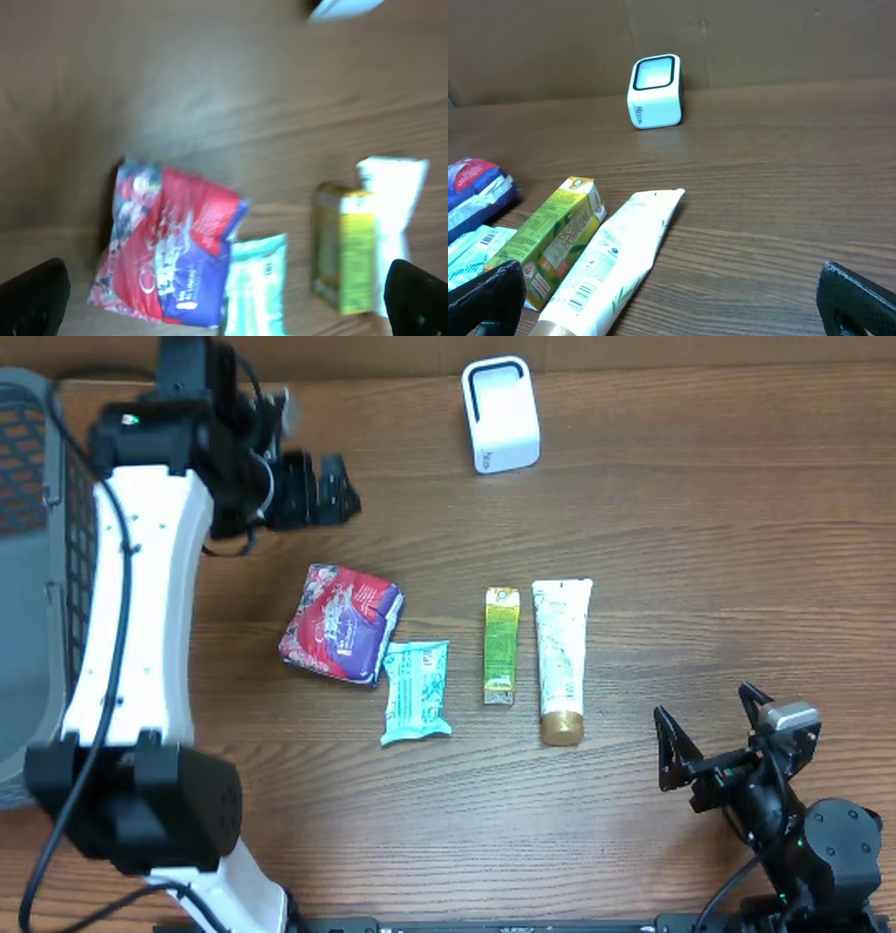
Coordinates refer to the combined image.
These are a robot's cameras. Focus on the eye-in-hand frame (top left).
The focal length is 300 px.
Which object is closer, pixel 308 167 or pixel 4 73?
pixel 4 73

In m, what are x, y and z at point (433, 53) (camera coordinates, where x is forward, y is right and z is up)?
(0.401, 0.279, 0.152)

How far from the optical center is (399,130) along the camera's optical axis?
0.395 meters

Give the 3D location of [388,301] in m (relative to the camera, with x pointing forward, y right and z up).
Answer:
(0.067, 0.037, -0.030)

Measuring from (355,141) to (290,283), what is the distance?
19.3cm

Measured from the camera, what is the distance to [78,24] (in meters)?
0.288

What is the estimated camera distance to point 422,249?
0.423m

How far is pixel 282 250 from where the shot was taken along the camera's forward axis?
34.1 cm

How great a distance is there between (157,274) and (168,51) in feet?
0.712

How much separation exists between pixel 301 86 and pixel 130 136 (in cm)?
20.1

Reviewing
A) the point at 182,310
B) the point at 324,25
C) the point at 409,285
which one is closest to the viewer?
the point at 409,285

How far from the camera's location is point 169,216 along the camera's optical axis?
25.7 centimetres

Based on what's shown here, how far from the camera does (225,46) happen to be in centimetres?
32.7

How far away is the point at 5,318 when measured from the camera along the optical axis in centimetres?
6.5

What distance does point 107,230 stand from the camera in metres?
0.309

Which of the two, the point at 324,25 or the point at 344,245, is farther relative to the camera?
the point at 324,25

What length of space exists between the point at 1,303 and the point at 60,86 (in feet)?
0.888
